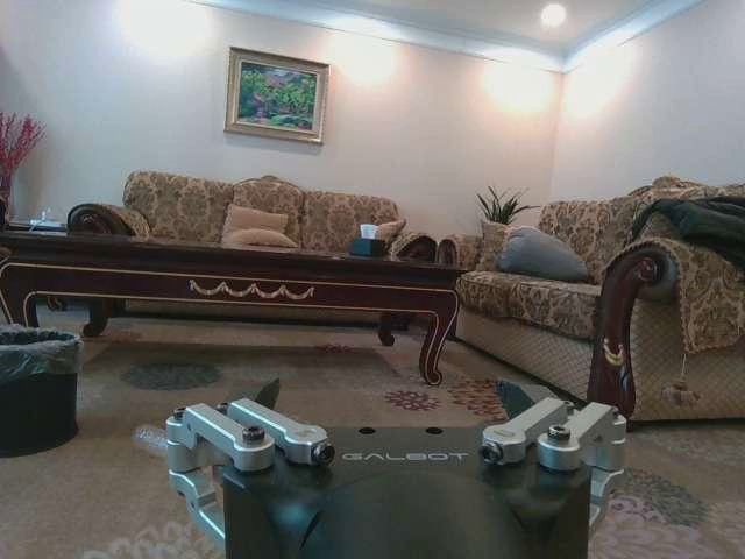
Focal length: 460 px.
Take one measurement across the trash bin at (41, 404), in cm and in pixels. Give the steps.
True size: about 33.4 cm
Edges: (41, 328), (41, 450)
Size in pixels = 450 - 328 = 122 px
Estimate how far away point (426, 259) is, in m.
3.070
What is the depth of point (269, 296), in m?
1.741
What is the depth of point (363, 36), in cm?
383.9
